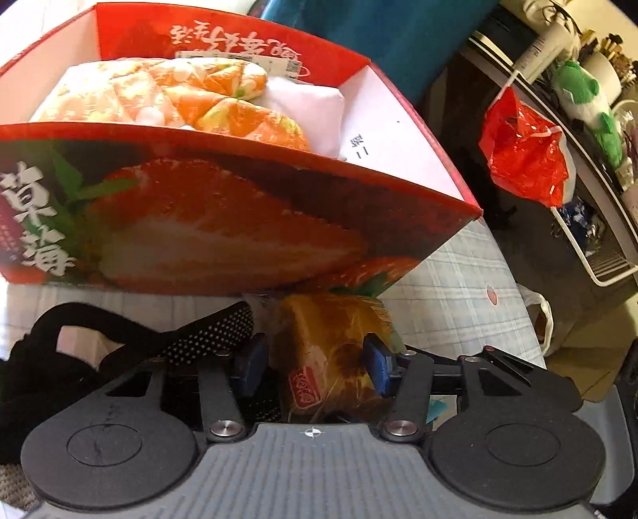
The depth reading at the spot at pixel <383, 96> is 23.9cm.
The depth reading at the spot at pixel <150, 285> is 15.0cm.
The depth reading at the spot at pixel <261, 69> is 19.4cm.
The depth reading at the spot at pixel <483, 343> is 28.7cm.
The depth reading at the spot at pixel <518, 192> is 32.2cm.
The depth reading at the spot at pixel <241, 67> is 18.2cm.
